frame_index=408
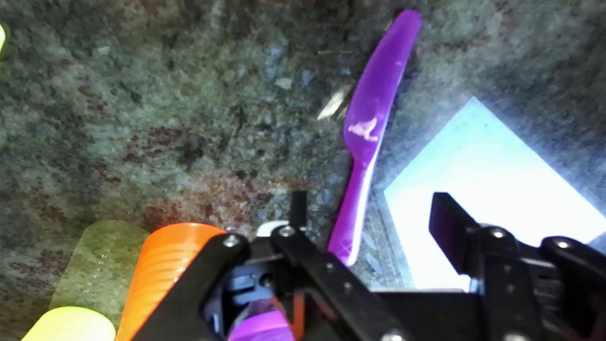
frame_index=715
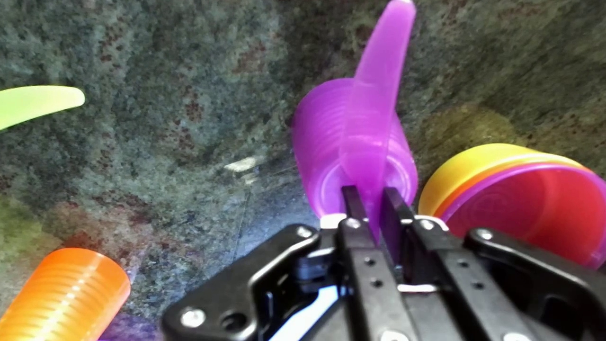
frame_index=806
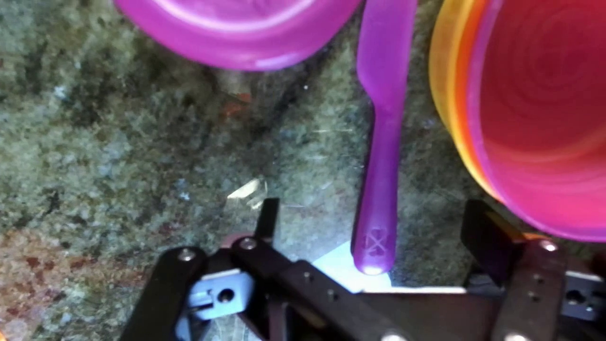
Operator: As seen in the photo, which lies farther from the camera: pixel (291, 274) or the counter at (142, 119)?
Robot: counter at (142, 119)
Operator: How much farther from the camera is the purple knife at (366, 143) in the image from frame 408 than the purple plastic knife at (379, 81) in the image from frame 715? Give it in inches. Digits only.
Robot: 1.8
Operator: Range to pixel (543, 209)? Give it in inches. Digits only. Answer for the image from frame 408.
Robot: 9.4
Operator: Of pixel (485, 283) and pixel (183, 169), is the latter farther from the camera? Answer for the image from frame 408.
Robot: yes
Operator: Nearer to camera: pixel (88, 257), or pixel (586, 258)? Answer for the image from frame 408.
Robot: pixel (586, 258)
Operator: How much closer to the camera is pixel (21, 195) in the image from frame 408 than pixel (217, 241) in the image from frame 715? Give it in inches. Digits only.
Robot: 3.1
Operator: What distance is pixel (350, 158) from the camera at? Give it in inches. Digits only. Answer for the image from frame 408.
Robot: 8.2
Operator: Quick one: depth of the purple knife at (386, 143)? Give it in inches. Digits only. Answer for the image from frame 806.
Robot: 6.4
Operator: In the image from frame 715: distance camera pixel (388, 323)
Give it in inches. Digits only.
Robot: 2.9
